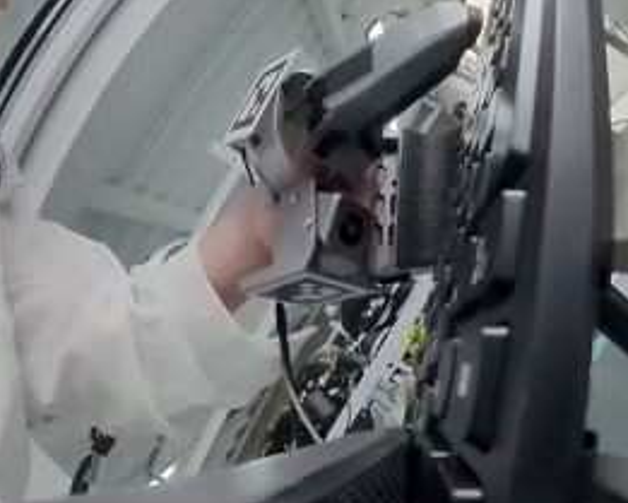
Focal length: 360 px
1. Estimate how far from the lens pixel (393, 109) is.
167mm
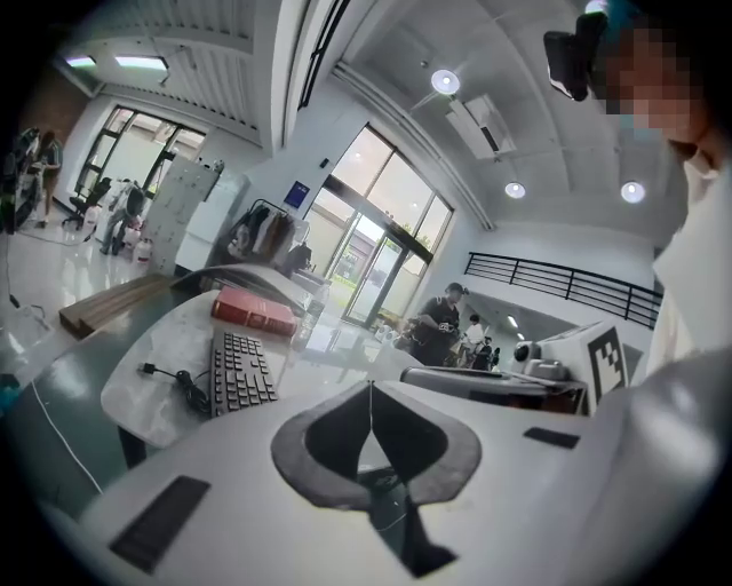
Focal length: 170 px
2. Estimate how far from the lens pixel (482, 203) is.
4460mm
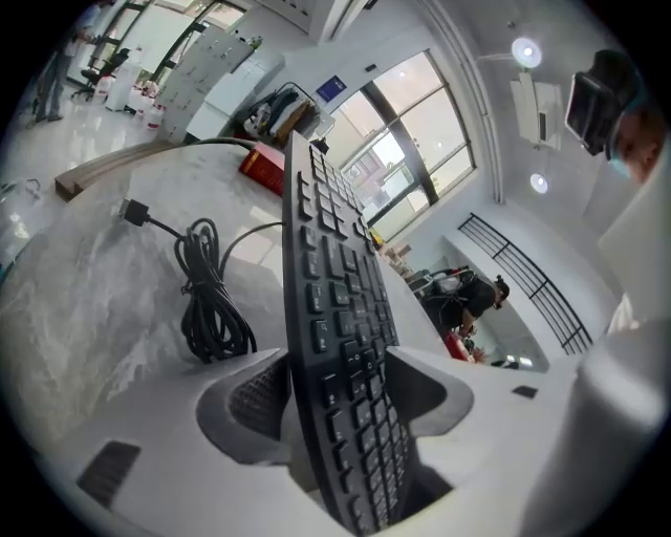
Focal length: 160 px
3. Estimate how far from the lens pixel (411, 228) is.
4144mm
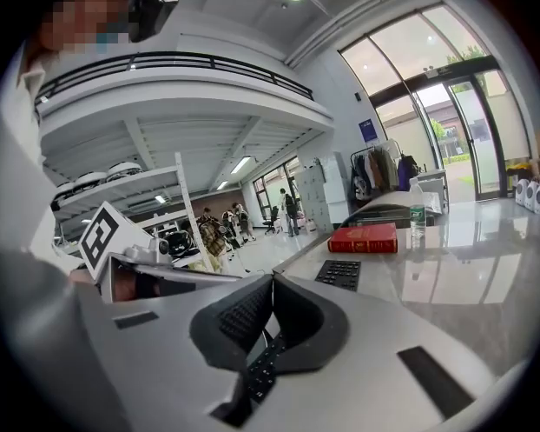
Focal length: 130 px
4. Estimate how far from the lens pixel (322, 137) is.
2992mm
